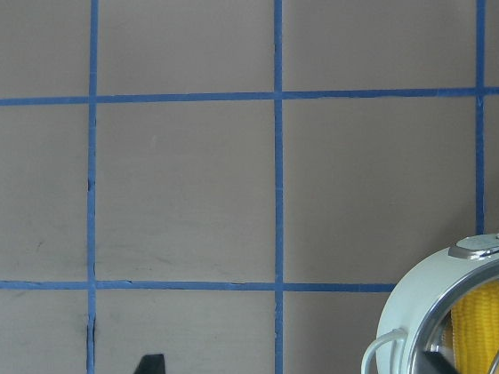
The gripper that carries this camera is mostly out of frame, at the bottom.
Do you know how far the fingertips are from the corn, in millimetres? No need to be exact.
317 mm
